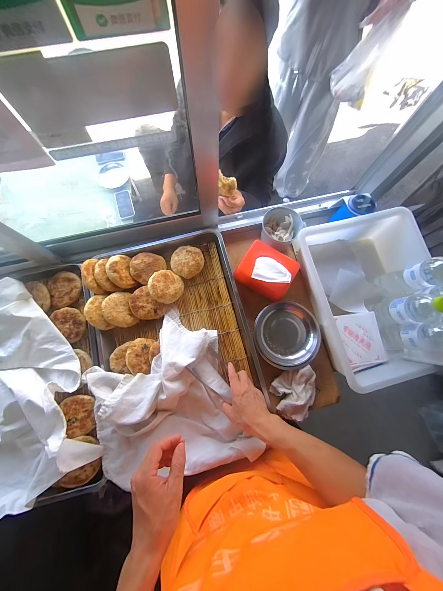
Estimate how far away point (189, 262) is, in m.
0.628
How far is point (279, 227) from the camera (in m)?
0.609
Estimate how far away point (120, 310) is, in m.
0.579
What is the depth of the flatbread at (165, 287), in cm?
60.7
